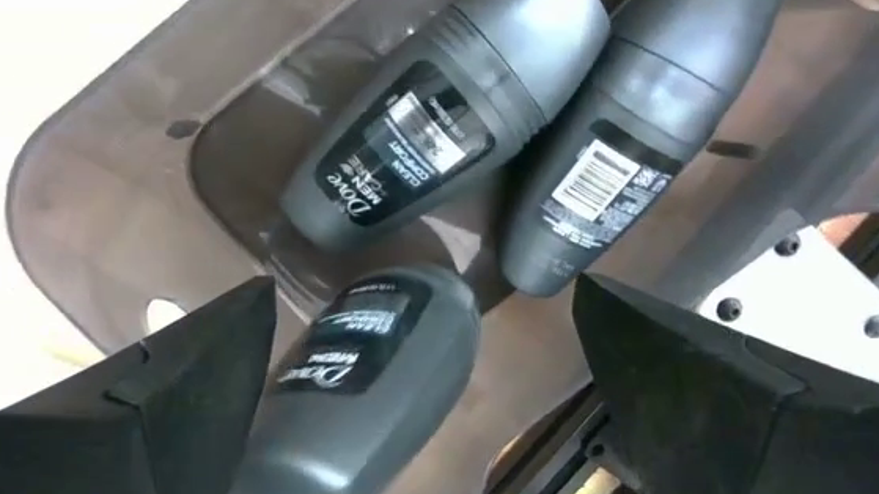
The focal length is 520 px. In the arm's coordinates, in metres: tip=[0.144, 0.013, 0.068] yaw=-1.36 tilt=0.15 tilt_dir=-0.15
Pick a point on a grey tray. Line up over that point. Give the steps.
Grey tray: at (95, 172)
Going straight down, the gripper lands at: (406, 216)
Gap right in the image ~ -0.109 m
Gap up in the image ~ 0.017 m
Image right, in the arm's axes = (cos(yaw), sin(yaw)) = (cos(-1.36), sin(-1.36)) = (0.209, -0.978)
Image up, in the arm's axes = (-sin(yaw), cos(yaw)) = (0.978, 0.209)
Move = gap right * image right + gap up * image up = -0.109 * (0.209, -0.978) + 0.017 * (0.978, 0.209) = (-0.006, 0.110) m
Target = tip + move = (0.144, 0.013) + (-0.006, 0.110) = (0.138, 0.123) m
Length of the move = sqrt((-0.006)**2 + 0.110**2) = 0.110 m
Lined up before the move (within 0.02 m)? 0.110 >= 0.02, so no
